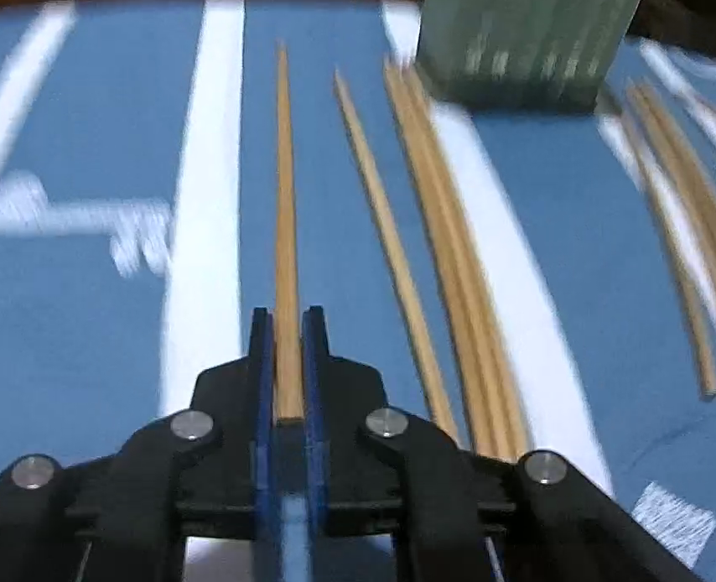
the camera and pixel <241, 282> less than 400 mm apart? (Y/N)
Y

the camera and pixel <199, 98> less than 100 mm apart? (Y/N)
N

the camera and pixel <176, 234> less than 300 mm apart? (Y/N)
Y

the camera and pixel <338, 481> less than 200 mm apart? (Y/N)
Y

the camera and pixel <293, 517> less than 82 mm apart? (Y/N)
N

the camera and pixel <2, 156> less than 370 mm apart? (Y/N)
Y

